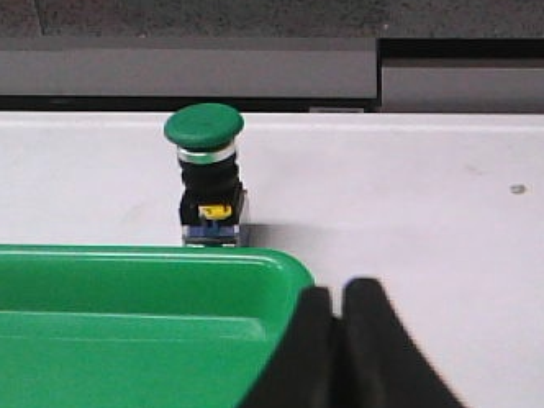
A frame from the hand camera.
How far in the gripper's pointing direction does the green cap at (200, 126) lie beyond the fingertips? About 265 mm.
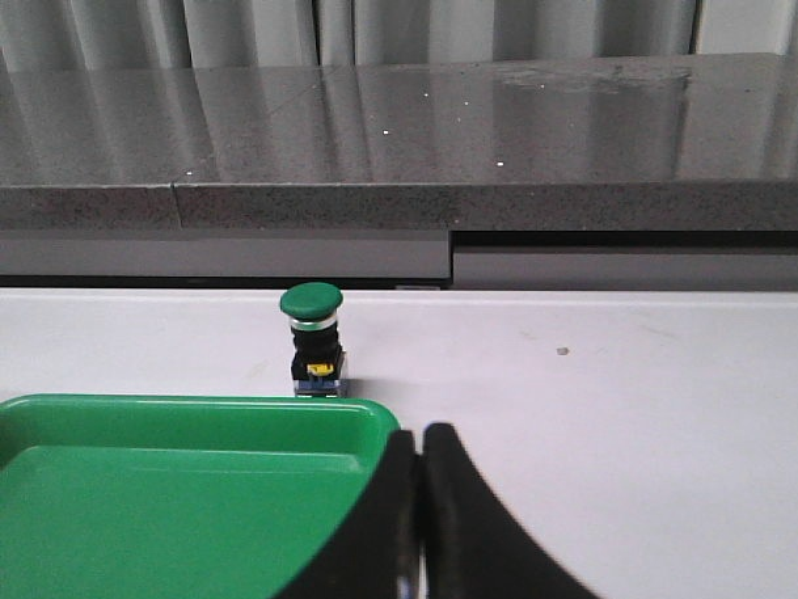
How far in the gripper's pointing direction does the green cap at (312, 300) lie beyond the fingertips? About 267 mm.
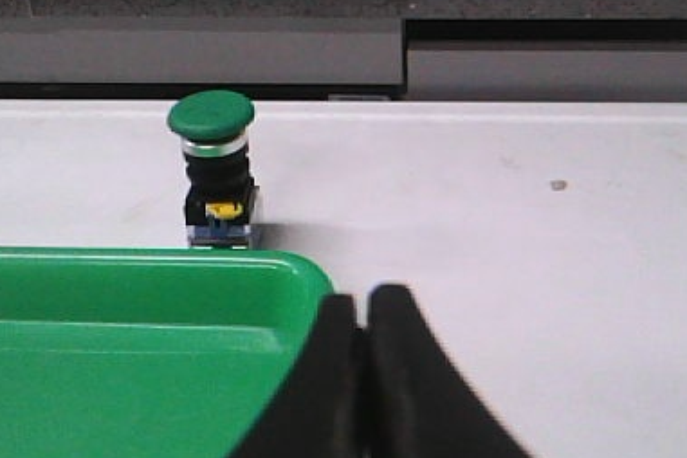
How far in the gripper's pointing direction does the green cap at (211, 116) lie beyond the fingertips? About 266 mm.
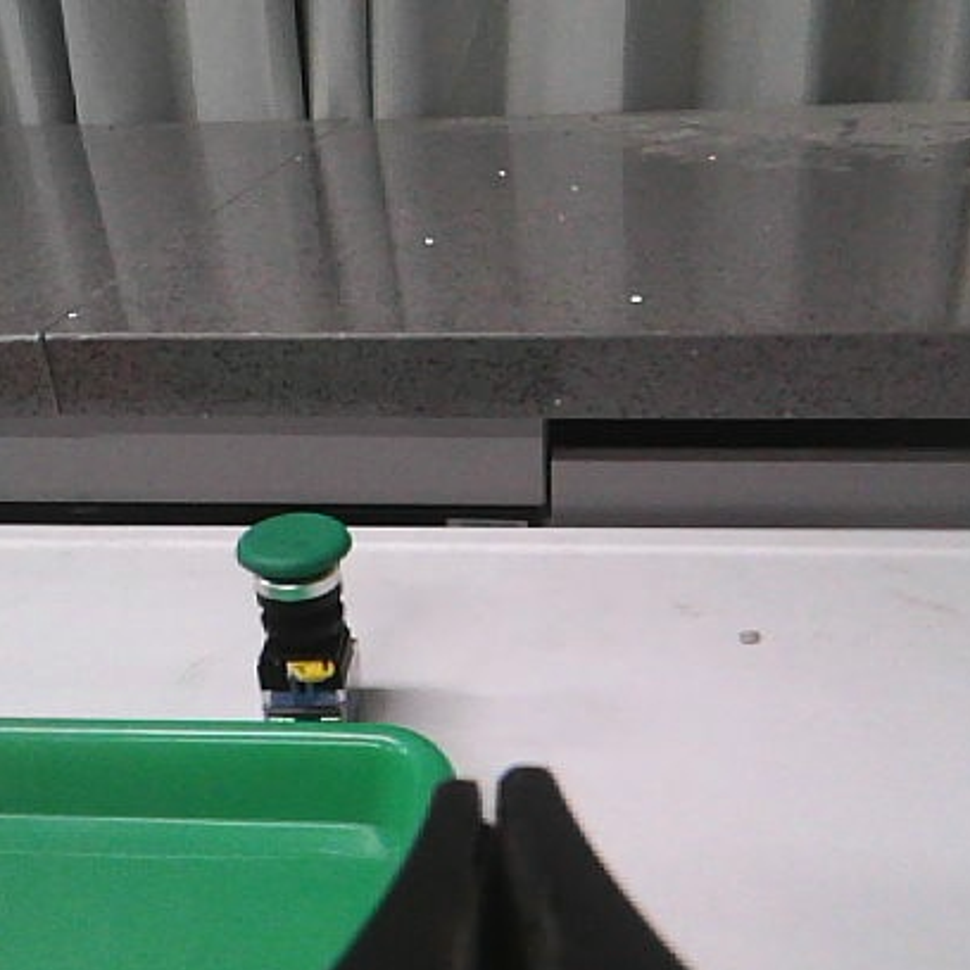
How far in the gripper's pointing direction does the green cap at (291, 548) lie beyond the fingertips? About 265 mm.
